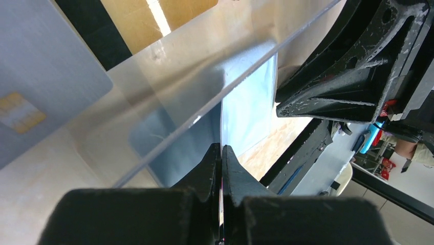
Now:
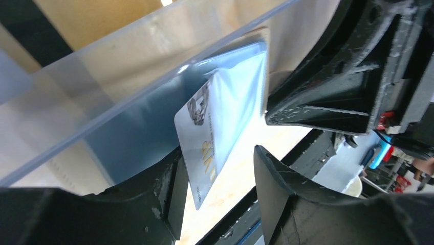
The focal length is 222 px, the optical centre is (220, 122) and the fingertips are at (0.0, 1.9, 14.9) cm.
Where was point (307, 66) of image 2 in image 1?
[316, 60]
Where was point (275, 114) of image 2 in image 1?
[286, 106]
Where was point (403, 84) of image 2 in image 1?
[406, 75]
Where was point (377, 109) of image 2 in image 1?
[383, 99]
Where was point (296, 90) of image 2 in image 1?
[307, 83]
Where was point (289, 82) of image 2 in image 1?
[298, 75]
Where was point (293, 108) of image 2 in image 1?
[303, 101]
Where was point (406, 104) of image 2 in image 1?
[410, 94]
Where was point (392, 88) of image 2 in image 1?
[397, 79]
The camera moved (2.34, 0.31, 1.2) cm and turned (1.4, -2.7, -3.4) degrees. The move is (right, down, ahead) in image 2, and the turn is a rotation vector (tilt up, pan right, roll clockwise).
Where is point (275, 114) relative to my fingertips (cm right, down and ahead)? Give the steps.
Match in image 1: (286, 106)
Lens distortion: small
Without the rotation = (286, 106) rotated by (-1.4, 2.7, 3.4) degrees = (298, 116)
Shift in x = 298 - 275 = 23 px
Pixels from centre = 298 - 220 = 78 px
Depth = (focal length · move right - pixels from centre · move ahead) / shift = (222 · 2.34 - 78 · 1.2) / 23 = (519.48 - 93.6) / 23 = 425.88 / 23 = 18.5 cm
Right of the camera = (x - centre x) · depth / focal length = (275 - 220) · 18.5 / 222 = 4.6 cm
Down from the camera = (y - centre y) · depth / focal length = (114 - 122) · 18.5 / 222 = -0.7 cm
From the fingertips = (right, down, depth) - fingertips = (4.6, -0.7, 18.5) - (0.0, 1.9, 14.9) = (4.6, -2.6, 3.6) cm
Between the fingers? no
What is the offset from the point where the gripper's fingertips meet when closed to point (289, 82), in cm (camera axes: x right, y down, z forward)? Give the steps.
Match in image 1: (298, 75)
Lens distortion: small
Without the rotation = (298, 75) rotated by (-1.4, 2.7, 3.4) degrees = (312, 85)
Shift in x = 312 - 289 = 23 px
Pixels from centre = 312 - 220 = 92 px
Depth = (focal length · move right - pixels from centre · move ahead) / shift = (222 · 2.34 - 92 · 1.2) / 23 = (519.48 - 110.4) / 23 = 409.08 / 23 = 17.8 cm
Right of the camera = (x - centre x) · depth / focal length = (289 - 220) · 17.8 / 222 = 5.5 cm
Down from the camera = (y - centre y) · depth / focal length = (82 - 122) · 17.8 / 222 = -3.2 cm
From the fingertips = (right, down, depth) - fingertips = (5.5, -3.2, 17.8) - (0.0, 1.9, 14.9) = (5.5, -5.1, 2.9) cm
Between the fingers? no
